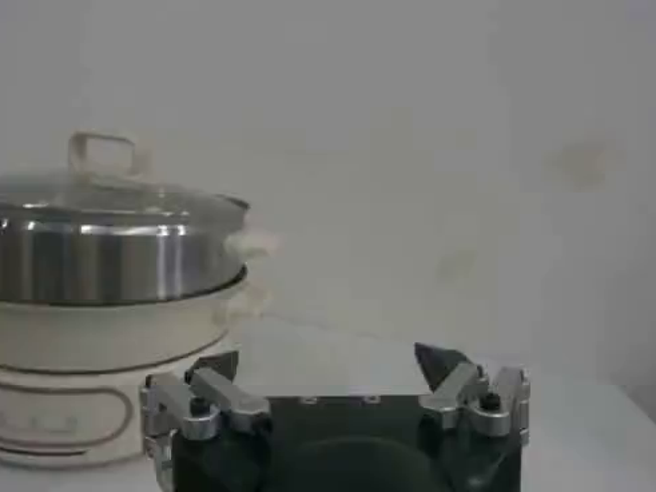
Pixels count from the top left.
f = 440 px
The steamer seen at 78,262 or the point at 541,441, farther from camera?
The point at 541,441
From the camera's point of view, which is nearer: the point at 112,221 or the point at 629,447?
The point at 112,221
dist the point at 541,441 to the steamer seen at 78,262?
49.5 cm
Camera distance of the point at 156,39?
72.1 cm
